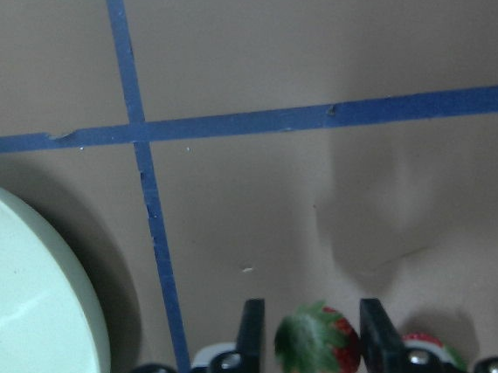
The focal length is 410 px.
What distance lies between the strawberry at (315,341) and the tips of the gripper?
Options: 0.033 m | 0.020 m | 0.054 m
=> 0.020 m
